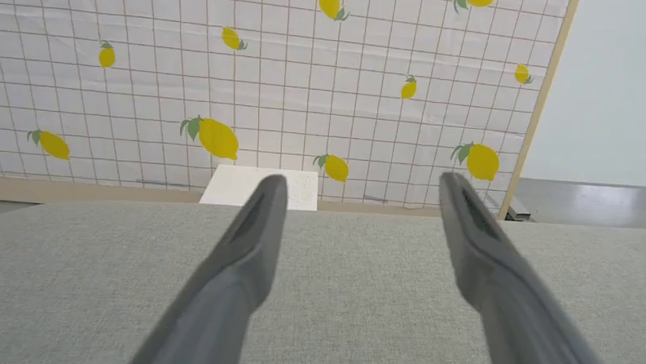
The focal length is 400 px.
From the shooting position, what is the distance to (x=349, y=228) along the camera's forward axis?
1.201 ft

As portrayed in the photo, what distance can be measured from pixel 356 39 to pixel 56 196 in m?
0.765

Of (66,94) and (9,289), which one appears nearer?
(9,289)

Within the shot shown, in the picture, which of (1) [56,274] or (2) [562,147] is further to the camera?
(2) [562,147]

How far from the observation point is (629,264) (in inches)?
13.78

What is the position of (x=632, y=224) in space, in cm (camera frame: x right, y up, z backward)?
(89.2, -12.5, -109.7)

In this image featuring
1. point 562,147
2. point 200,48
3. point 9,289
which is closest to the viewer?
point 9,289

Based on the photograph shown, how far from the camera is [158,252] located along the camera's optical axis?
0.328m

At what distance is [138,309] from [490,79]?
780mm

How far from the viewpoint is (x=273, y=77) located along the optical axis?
2.662 ft

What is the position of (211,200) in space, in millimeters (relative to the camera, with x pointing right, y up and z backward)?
(-215, -33, -792)

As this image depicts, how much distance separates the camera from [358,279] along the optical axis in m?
0.304

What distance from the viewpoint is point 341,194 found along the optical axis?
3.121 feet

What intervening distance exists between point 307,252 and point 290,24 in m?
0.562

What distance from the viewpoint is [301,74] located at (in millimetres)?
809

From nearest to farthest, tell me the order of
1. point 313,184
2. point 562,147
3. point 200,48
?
point 200,48 → point 313,184 → point 562,147

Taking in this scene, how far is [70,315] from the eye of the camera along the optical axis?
265 millimetres

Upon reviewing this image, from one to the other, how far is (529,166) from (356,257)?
0.985m

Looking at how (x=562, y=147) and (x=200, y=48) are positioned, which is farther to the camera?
(x=562, y=147)

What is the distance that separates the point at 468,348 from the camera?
0.822ft

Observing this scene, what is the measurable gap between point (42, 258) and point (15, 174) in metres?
0.771

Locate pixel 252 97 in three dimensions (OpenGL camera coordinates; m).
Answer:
(-0.145, 0.177, -0.833)

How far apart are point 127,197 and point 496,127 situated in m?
0.854
